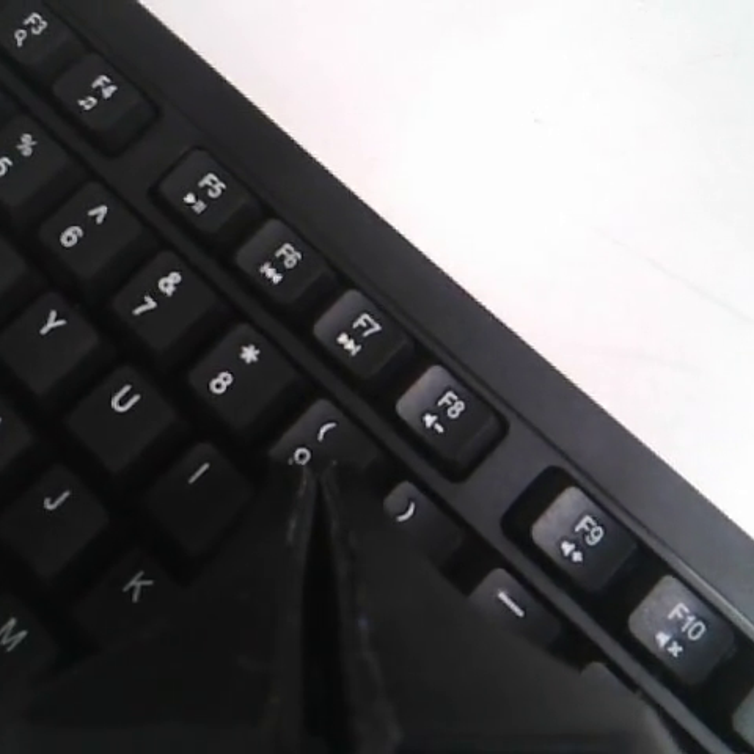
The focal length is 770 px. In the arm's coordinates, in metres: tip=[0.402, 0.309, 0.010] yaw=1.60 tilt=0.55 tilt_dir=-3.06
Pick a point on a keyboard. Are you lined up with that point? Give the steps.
Keyboard: pixel (96, 299)
Going straight down, the gripper lands at: (316, 561)
Error right in the image ≈ -0.040 m
Error up in the image ≈ 0.043 m
Image right, in the arm's axes = (cos(yaw), sin(yaw)) = (cos(1.60), sin(1.60)) = (-0.029, 1.000)
Image up, in the arm's axes = (-sin(yaw), cos(yaw)) = (-1.000, -0.029)
Move = error right × image right + error up × image up = -0.040 × (-0.029, 1.000) + 0.043 × (-1.000, -0.029) = (-0.042, -0.041) m
Goal = tip + move = (0.402, 0.309) + (-0.042, -0.041) = (0.360, 0.268) m
Distance to move = √((-0.042)² + (-0.041)²) = 0.059 m
Lined up (within 0.02 m)? 0.059 ≥ 0.02, so no
